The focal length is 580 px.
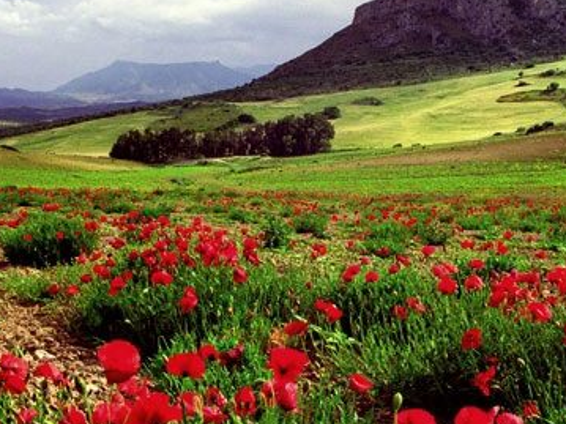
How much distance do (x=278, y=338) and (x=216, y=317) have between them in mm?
825

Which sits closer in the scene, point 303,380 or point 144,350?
point 303,380

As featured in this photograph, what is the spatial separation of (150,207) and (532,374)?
48.4ft

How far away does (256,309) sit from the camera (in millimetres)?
4976

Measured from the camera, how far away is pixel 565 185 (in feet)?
108

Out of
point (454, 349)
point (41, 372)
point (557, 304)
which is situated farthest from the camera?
point (557, 304)

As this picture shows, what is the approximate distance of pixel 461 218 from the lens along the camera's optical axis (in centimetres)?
1511

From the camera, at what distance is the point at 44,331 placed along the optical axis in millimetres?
5650

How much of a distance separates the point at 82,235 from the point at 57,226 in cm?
46

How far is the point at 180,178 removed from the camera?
5568 cm

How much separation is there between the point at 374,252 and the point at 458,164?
48.4 meters

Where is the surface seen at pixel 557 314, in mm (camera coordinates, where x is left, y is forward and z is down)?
(-2085, 4296, 779)

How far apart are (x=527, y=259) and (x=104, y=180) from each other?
4470 cm

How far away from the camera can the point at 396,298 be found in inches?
207

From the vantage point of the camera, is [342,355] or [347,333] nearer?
[342,355]

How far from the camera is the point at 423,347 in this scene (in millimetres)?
4141

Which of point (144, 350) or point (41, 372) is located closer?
point (41, 372)

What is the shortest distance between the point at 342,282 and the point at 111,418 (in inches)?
140

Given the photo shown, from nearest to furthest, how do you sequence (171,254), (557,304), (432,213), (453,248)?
(557,304) < (171,254) < (453,248) < (432,213)

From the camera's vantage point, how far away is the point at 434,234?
446 inches

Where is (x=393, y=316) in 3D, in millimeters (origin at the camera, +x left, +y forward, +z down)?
(-982, 5114, 918)

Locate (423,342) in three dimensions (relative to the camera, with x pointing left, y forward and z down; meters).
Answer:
(-1.02, 4.20, 0.95)

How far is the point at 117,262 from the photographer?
667cm
